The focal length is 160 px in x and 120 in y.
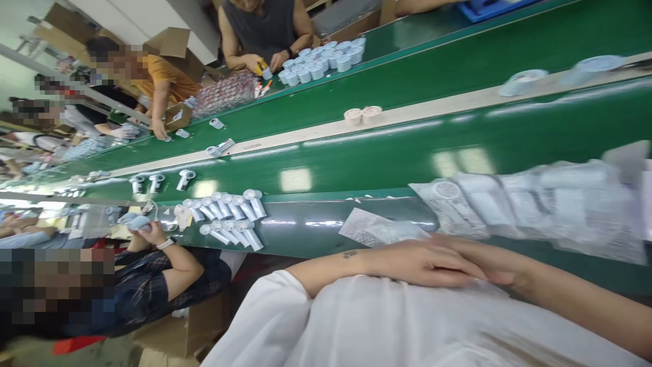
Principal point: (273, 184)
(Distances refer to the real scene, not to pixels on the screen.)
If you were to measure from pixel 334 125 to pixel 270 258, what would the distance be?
1444 millimetres

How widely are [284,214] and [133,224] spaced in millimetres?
651

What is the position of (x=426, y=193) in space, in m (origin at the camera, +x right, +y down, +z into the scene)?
(0.415, 0.032, 0.435)

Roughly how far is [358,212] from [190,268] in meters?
0.749

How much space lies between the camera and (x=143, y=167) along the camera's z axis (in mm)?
1161

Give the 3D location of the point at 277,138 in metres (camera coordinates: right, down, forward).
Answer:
(0.021, -0.294, 0.763)

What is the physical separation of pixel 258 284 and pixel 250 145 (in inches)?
28.76

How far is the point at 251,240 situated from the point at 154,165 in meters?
1.010

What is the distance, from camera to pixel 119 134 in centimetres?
134.3

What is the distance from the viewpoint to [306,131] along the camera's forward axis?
713 millimetres

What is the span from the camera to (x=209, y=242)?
85.1 cm

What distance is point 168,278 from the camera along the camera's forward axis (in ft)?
2.059

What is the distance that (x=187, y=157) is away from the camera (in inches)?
37.34

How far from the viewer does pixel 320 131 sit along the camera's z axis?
682 millimetres

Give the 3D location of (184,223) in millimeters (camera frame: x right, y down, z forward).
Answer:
(-470, 270, 843)

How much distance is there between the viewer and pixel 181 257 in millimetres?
700

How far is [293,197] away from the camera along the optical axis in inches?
25.43
